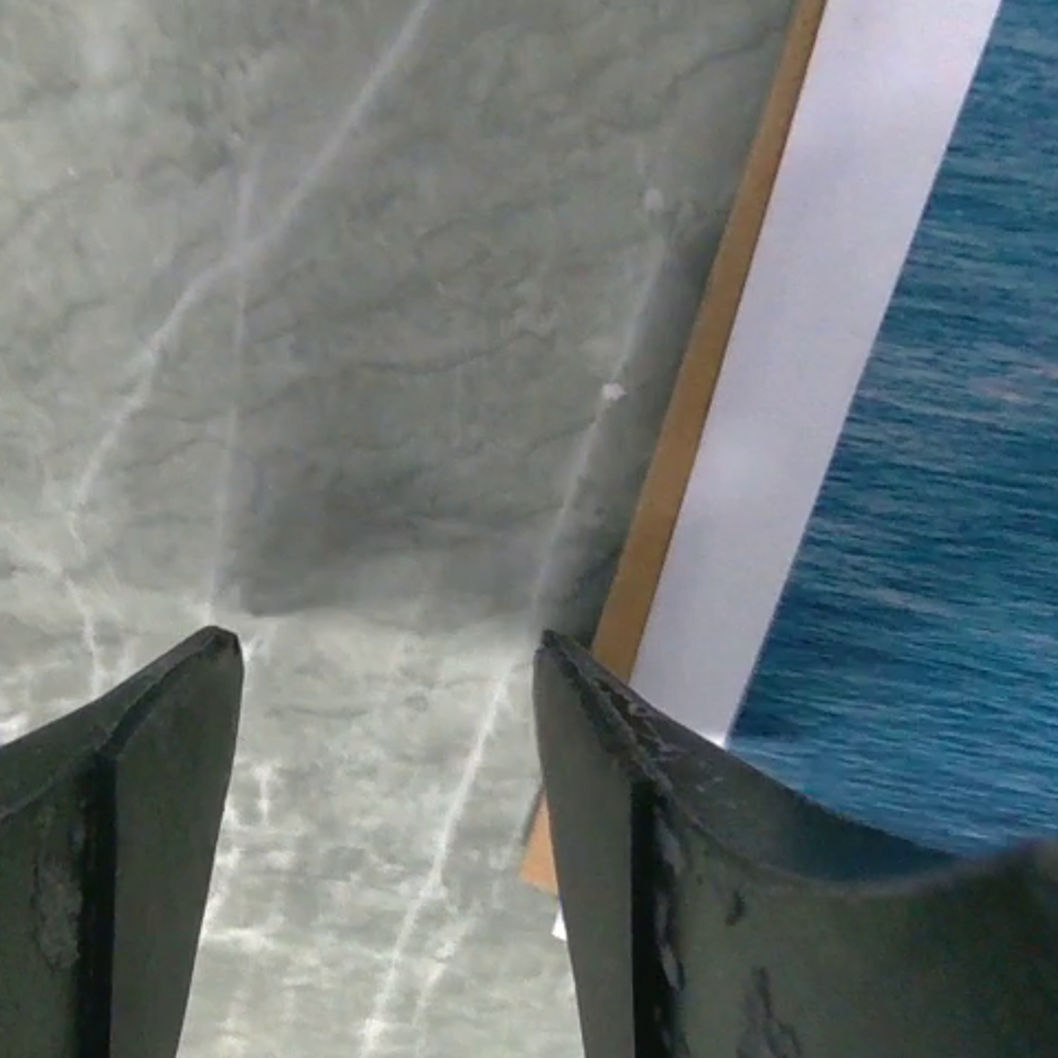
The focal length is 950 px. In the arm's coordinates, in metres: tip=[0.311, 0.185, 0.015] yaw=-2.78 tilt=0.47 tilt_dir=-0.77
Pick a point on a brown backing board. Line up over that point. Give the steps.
Brown backing board: pixel (657, 508)
Spot straight below the gripper: (397, 623)
Offset right in the picture ≈ 0.039 m
Offset up in the picture ≈ 0.026 m
Picture right, in the arm's axes = (cos(yaw), sin(yaw)) = (cos(-2.78), sin(-2.78)) = (-0.935, -0.354)
Picture up, in the arm's axes = (-sin(yaw), cos(yaw)) = (0.354, -0.935)
Move = offset right · picture right + offset up · picture up = 0.039 · (-0.935, -0.354) + 0.026 · (0.354, -0.935) = (-0.027, -0.038) m
Goal = tip + move = (0.311, 0.185) + (-0.027, -0.038) = (0.284, 0.147) m
Distance to move = √((-0.027)² + (-0.038)²) = 0.047 m
Lined up to begin with (within 0.02 m)? 0.047 ≥ 0.02, so no
